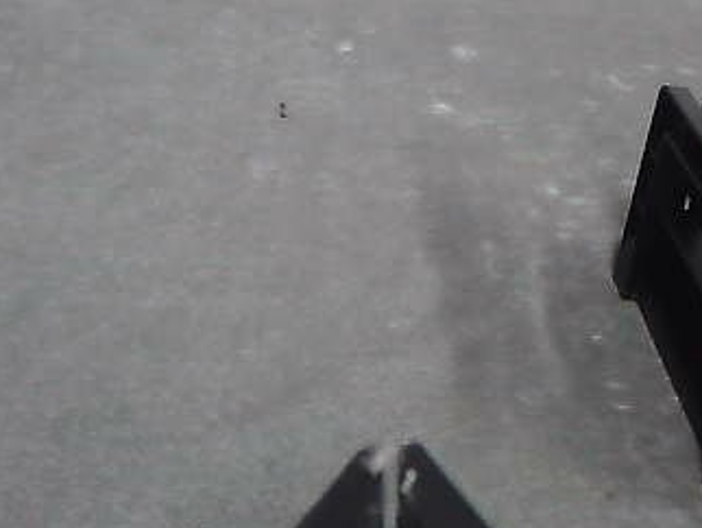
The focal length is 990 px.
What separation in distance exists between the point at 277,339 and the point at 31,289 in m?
0.089

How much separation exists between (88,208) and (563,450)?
0.682 feet

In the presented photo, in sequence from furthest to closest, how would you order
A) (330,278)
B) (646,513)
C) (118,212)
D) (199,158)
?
(199,158)
(118,212)
(330,278)
(646,513)

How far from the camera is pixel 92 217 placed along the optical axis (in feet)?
1.267

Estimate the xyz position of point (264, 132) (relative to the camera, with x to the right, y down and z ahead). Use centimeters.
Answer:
(-3.9, -6.0, 45.2)

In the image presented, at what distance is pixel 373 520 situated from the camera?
0.338ft

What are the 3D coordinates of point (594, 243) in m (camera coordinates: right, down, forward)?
(0.096, -0.008, 0.388)

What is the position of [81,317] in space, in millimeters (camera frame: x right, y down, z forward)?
(-90, 18, 336)

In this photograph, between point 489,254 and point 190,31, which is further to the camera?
point 190,31

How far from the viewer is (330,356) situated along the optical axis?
32.4cm

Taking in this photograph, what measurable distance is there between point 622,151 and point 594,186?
0.131 ft

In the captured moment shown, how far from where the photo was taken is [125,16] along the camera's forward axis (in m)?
0.558

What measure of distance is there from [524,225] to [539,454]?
12.8 centimetres

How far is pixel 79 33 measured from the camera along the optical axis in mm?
534

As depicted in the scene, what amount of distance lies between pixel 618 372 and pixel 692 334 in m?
0.029

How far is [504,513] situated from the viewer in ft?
0.892

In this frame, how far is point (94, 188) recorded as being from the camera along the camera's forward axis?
0.403 m

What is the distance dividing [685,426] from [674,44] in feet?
1.076

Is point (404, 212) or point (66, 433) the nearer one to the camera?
point (66, 433)

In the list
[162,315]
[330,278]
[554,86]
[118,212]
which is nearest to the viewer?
[162,315]

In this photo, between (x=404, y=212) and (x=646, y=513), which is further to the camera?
(x=404, y=212)

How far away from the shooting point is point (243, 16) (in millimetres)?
568

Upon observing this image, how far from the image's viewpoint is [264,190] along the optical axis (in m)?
0.408
